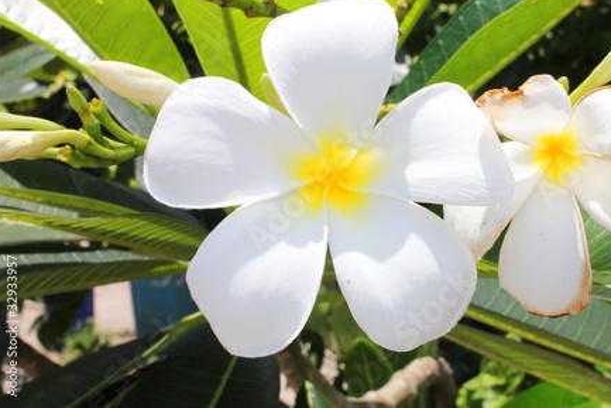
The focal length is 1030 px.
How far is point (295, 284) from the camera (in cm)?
20.5
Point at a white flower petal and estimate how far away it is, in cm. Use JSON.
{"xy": [219, 147], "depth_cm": 20.6}
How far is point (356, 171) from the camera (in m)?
0.223
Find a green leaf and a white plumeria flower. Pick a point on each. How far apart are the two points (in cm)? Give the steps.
Green leaf: at (206, 379), depth ≈ 32.2 cm
White plumeria flower: at (328, 185), depth ≈ 22.4 cm
Offset in the image plane ≈ 7.3 cm
Depth offset = 32.2 - 22.4 = 9.8 cm
Distance = sqrt(offset in the image plane^2 + depth offset^2) = sqrt(7.3^2 + 9.8^2) = 12.2 cm
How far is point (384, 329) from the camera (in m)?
0.203
